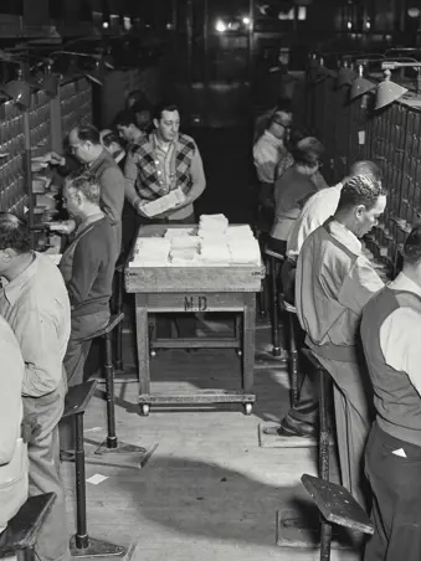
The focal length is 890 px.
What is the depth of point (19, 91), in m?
7.402
